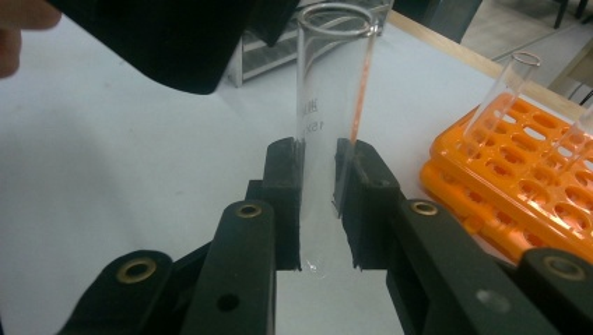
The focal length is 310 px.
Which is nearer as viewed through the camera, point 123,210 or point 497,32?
point 123,210

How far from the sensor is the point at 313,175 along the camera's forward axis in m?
0.08

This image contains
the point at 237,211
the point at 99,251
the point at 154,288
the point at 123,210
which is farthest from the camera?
the point at 123,210

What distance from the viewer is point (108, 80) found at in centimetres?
28.5

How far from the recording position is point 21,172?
0.683 feet

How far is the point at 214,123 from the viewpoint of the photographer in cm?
26.5

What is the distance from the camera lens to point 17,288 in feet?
0.53

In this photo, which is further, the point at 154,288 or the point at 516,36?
the point at 516,36

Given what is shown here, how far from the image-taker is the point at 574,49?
235.2cm

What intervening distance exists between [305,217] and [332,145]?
0.081ft

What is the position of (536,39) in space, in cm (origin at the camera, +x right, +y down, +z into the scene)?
(191.3, -101.7, 240.2)

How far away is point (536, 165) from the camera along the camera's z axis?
0.20m

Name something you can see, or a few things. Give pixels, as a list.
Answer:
- clear glass test tube (326,119)

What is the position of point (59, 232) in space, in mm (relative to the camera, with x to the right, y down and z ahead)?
(-144, 40, 183)

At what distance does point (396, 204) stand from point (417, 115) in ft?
0.86

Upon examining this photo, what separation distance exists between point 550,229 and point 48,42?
45.7 centimetres

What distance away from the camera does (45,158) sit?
21.8 centimetres
